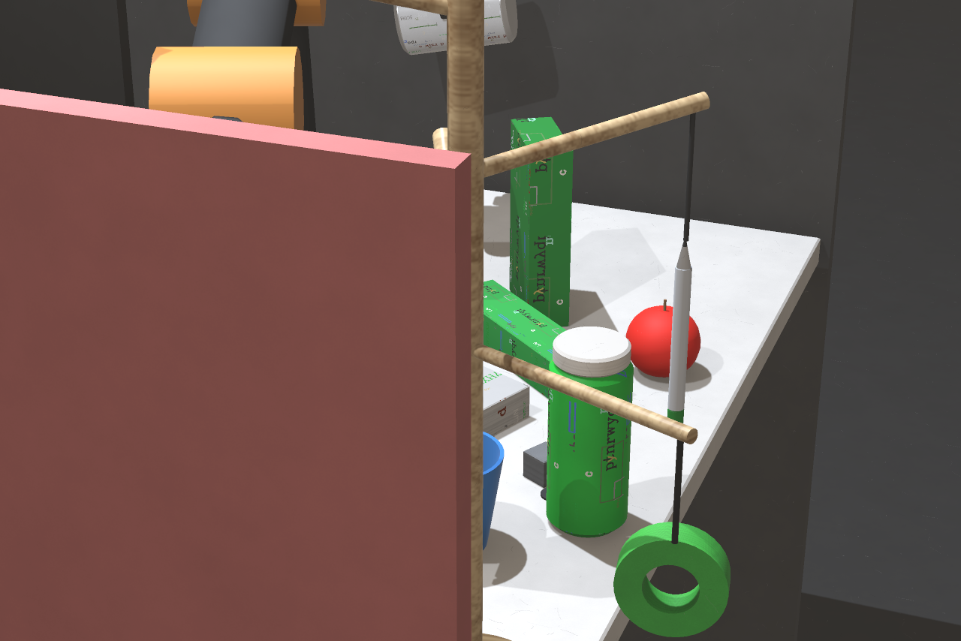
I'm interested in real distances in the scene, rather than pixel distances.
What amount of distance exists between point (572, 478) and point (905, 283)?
6.619 ft

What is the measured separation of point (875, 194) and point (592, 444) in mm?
2404

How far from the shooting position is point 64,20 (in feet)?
4.082

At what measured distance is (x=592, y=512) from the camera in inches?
53.71

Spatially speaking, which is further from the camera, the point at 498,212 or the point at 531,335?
the point at 498,212

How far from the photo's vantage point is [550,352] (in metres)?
1.572

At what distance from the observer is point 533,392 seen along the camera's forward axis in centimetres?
158.6

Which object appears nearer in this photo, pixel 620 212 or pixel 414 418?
pixel 414 418

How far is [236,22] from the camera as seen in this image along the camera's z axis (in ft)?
4.244

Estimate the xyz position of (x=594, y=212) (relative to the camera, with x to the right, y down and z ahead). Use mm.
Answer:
(120, -113, 1946)

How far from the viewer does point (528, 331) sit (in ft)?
5.275

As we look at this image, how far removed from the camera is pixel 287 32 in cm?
132.4

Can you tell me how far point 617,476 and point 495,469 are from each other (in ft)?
0.315

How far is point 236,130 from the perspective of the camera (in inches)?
33.81

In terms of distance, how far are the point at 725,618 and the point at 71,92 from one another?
1.144 metres

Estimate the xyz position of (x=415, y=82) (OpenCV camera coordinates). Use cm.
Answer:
(-7.0, -25.6, 198.7)

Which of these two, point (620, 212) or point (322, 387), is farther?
point (620, 212)
